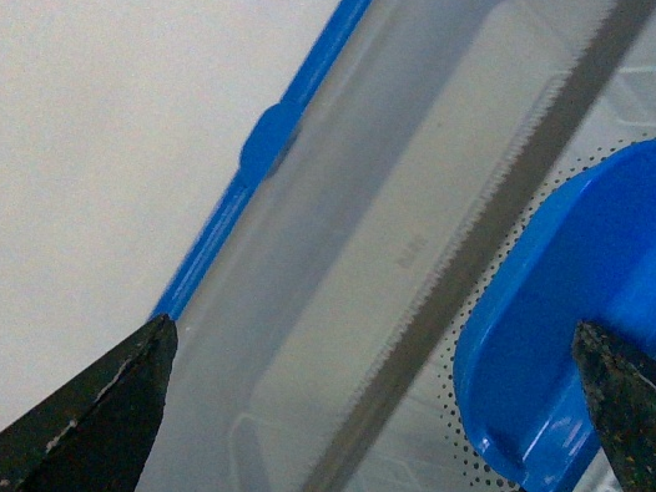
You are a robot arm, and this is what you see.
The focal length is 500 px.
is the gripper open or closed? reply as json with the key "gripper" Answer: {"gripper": "open"}
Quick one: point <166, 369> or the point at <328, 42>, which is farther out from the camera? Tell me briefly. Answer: The more distant is the point at <328, 42>.
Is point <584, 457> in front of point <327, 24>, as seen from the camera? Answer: yes
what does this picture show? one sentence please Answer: it's a close-up of pale, see-through plastic with a blue strip along one edge, next to a shiny blue curved object, with dark gripper fingers at the sides.
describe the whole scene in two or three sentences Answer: a pale, translucent plastic structure runs diagonally through the view, with a thin blue strip along its upper edge and a blurry greyish bar across it. on the right, a glossy blue curved piece sits by a pale surface dotted with small marks. two dark, textured gripper fingers poke in from the lower left and the right, and there's a plain pale area at the upper left.
